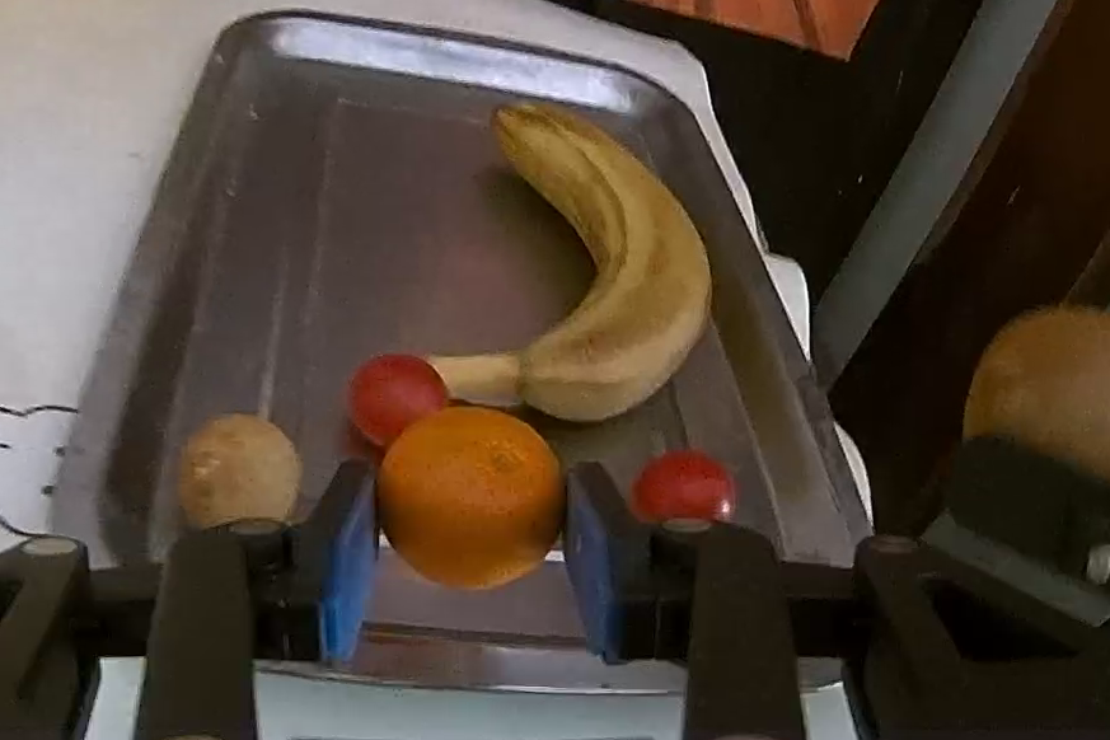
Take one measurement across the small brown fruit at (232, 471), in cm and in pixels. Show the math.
Physical size ~ 2.8 cm
Edge pixels: (177, 471), (303, 471)
Size in the image = 303 - 177 = 126 px
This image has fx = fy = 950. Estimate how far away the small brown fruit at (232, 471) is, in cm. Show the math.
Depth = focal length * physical size / size in the image = 950 * 2.8 / 126 = 21.1 cm
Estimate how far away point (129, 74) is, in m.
0.354
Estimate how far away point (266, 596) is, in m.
0.096
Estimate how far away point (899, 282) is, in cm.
106.4
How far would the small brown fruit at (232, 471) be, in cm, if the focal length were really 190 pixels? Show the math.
Depth = focal length * physical size / size in the image = 190 * 2.8 / 126 = 4.2 cm
